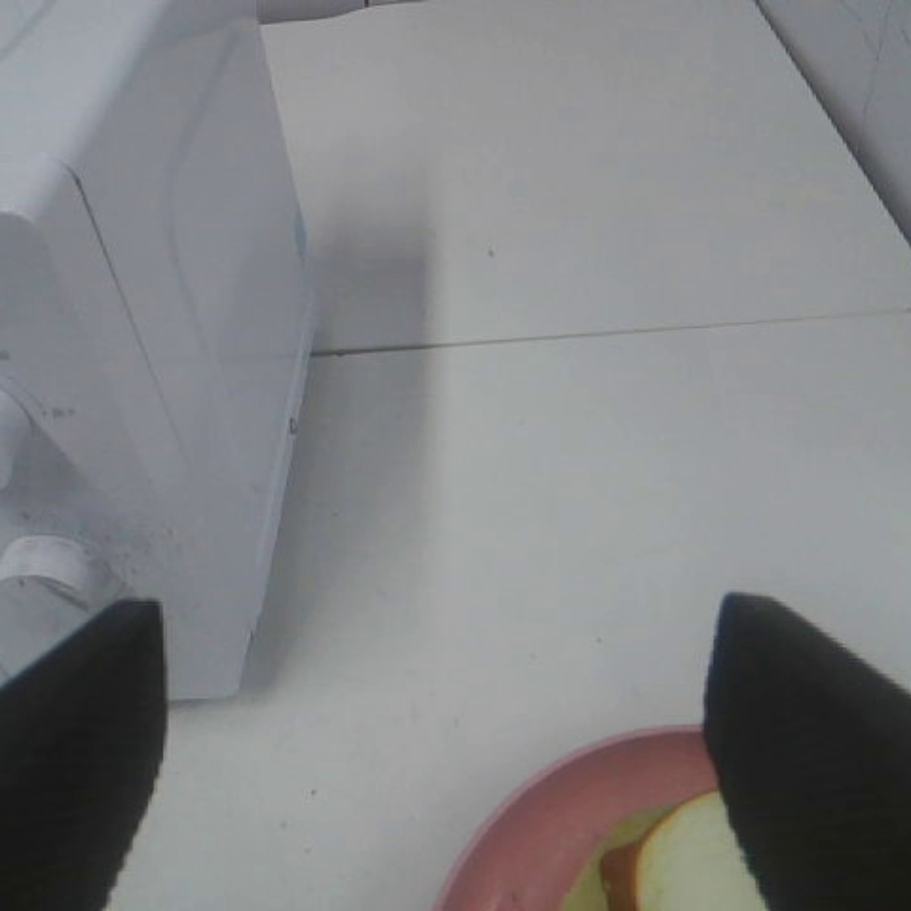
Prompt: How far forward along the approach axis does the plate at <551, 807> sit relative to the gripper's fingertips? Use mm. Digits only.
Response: 180

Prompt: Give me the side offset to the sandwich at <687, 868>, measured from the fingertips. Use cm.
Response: 8.3 to the right

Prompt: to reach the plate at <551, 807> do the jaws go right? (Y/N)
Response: Y.

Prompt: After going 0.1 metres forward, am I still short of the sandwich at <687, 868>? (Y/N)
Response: Y.

